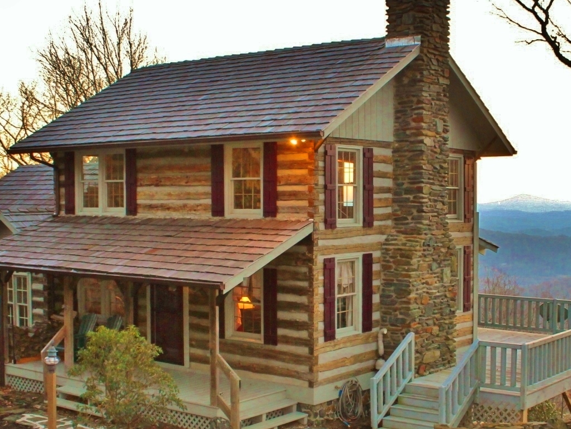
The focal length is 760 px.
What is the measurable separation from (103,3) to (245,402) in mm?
28320

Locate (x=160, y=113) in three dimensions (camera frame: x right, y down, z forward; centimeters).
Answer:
(-271, -219, 1704)

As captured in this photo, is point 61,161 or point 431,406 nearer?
point 431,406

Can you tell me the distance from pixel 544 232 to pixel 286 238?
6419 cm

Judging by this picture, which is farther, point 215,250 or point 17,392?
point 17,392

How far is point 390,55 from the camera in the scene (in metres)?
15.2

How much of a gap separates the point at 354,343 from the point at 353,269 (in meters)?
1.44

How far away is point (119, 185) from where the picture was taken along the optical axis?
17.7 meters

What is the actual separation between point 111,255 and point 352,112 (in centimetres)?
545

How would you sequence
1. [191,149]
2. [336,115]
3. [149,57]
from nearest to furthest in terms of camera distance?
[336,115] → [191,149] → [149,57]

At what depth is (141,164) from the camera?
17.0 meters

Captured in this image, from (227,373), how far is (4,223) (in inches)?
356

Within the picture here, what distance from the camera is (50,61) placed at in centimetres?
3721

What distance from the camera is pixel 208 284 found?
12506 mm

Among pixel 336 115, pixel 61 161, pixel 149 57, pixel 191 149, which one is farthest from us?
pixel 149 57

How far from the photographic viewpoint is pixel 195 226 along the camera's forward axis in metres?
15.3

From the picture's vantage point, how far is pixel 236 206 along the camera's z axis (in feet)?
50.1

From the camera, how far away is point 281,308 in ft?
47.3

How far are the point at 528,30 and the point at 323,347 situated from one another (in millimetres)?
11231

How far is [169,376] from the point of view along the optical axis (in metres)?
11.8

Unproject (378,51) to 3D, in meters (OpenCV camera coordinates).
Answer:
(1.94, -3.37, 15.72)

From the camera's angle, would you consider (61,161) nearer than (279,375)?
No

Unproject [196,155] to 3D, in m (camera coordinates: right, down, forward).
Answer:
(-1.82, -1.20, 15.85)
